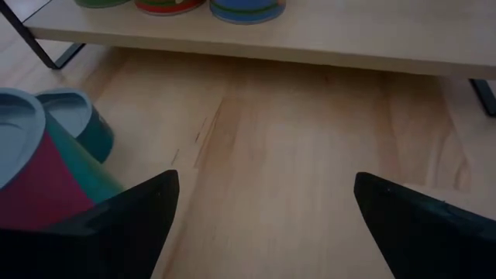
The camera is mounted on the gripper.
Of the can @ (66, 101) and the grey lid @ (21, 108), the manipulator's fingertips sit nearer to the grey lid.
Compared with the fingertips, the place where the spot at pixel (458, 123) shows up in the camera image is higher.
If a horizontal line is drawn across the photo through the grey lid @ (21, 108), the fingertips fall below it.
